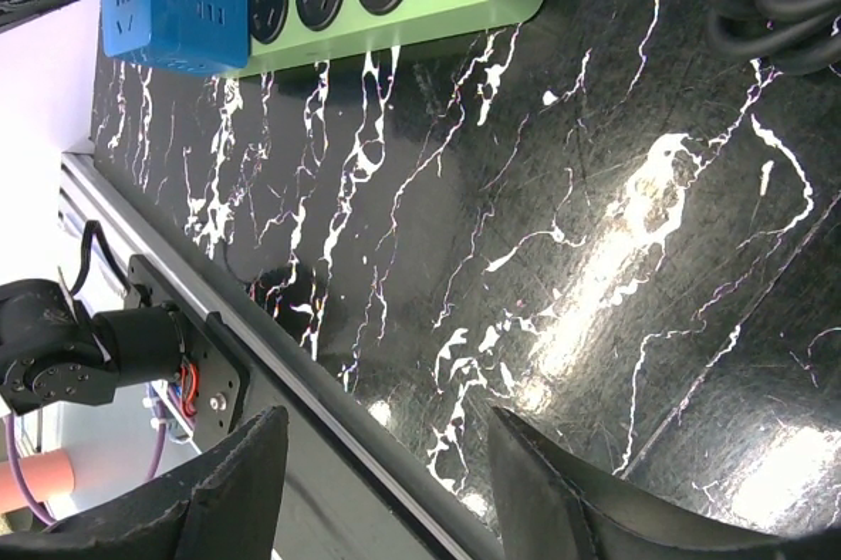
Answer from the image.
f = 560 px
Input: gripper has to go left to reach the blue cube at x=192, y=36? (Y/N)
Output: Y
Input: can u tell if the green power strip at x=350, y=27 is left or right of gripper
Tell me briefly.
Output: Looks like left.
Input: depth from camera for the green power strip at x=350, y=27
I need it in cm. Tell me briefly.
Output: Maybe 27 cm.
